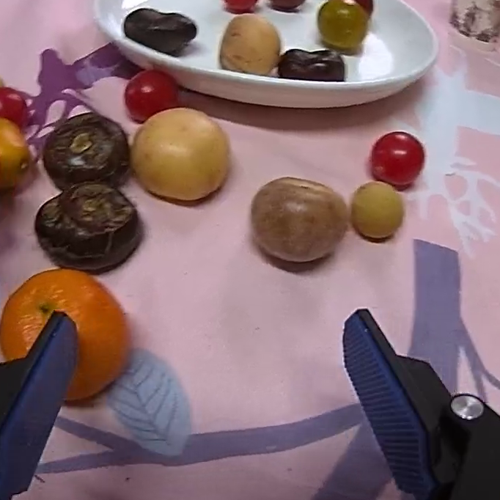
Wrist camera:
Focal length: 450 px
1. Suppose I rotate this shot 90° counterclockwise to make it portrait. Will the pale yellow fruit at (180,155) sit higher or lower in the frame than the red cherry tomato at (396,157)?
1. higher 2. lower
2. lower
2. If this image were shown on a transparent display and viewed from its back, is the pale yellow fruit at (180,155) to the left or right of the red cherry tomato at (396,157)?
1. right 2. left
1. right
